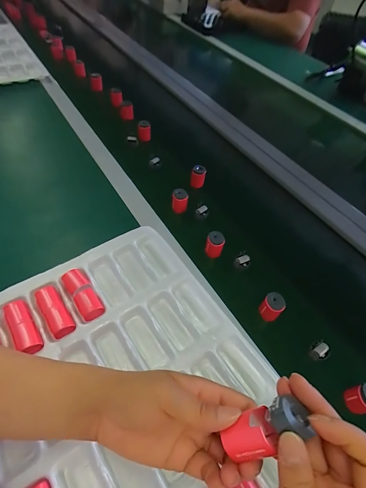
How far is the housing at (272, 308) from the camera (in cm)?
43.4
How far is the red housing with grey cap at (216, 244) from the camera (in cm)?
49.7
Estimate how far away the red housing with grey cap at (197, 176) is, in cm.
60.6
